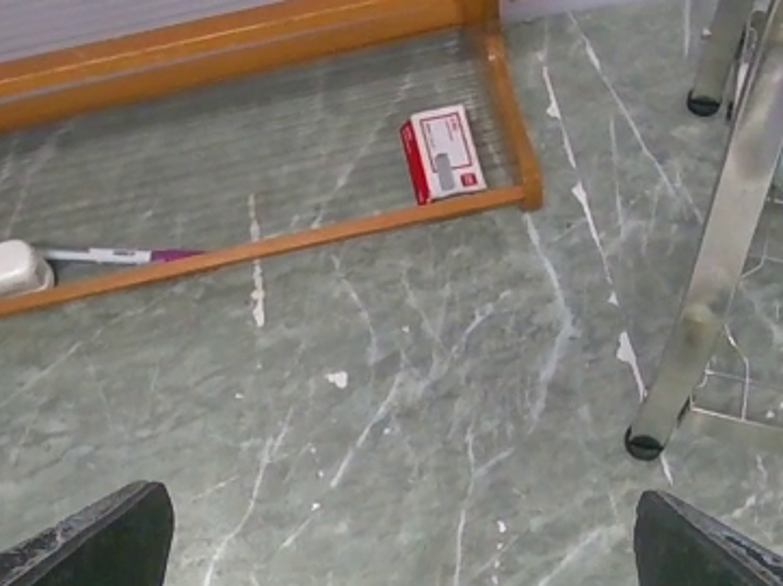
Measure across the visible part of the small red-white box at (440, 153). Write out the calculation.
Actual span ≈ 4.4 cm
Edge pixels: (409, 162), (474, 145)
Span in pixels = sqrt((474 - 409)^2 + (162 - 145)^2) = 67 px
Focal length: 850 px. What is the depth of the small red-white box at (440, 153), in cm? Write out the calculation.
Distance = focal length * actual span / span in pixels = 850 * 4.4 / 67 = 55.8 cm
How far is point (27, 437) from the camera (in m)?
0.527
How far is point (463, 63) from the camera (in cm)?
62.1
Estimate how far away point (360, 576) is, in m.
0.479
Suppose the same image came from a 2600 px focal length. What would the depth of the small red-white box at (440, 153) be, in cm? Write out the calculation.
Distance = focal length * actual span / span in pixels = 2600 * 4.4 / 67 = 170.7 cm
